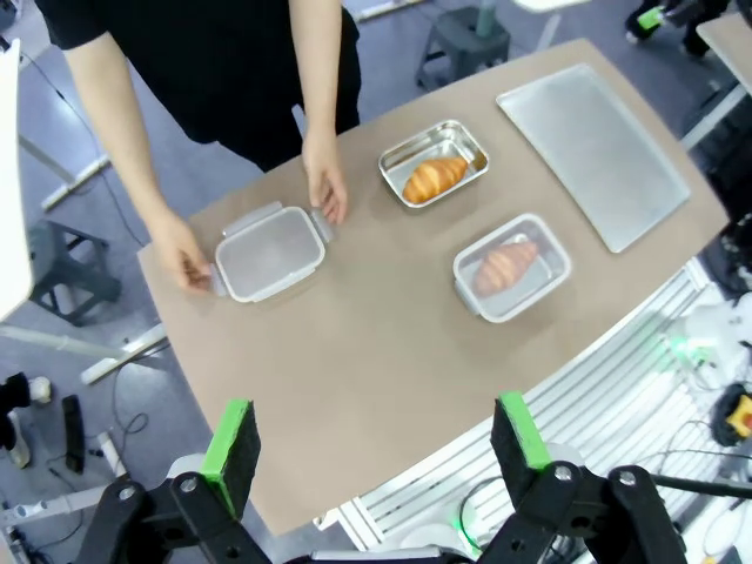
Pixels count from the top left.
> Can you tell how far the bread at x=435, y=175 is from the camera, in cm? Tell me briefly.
The distance from the camera to the bread at x=435, y=175 is 73.1 cm.
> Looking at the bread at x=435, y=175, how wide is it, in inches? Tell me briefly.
The bread at x=435, y=175 measures 2.5 in across.
